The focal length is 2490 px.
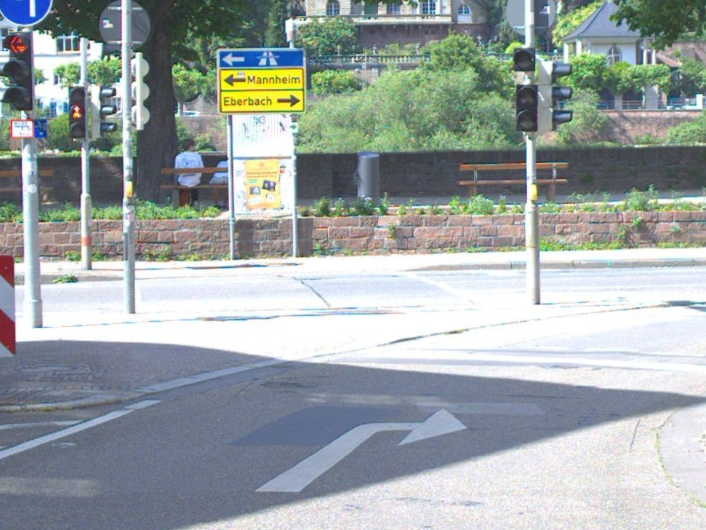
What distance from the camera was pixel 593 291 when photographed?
32570 millimetres

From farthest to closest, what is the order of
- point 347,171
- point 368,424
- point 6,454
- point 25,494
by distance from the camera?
1. point 347,171
2. point 368,424
3. point 6,454
4. point 25,494

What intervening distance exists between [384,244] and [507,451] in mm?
27148

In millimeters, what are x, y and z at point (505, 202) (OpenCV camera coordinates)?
(2700, -1111, 44123)

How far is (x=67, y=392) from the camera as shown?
754 inches

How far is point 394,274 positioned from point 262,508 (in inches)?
918

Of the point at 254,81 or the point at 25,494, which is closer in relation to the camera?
the point at 25,494

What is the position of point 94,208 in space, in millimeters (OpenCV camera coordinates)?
(-4433, -959, 42896)

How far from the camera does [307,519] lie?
504 inches

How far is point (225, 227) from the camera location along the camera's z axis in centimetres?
4270

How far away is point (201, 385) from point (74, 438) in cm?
400

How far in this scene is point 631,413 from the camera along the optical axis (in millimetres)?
18338

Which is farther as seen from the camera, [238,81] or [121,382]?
[238,81]

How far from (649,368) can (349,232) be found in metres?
20.8

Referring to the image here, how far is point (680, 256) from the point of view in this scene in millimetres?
40648

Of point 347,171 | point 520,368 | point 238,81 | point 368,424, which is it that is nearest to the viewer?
point 368,424

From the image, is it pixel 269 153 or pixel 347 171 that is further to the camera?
pixel 347 171

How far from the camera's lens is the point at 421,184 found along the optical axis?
172 ft

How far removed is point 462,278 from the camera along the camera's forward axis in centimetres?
3514

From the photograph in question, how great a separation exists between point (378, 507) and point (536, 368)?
30.2 ft

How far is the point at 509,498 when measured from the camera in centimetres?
1362

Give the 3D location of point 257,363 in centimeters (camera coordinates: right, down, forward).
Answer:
(-86, 88, 2244)

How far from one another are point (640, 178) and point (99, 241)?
15141mm
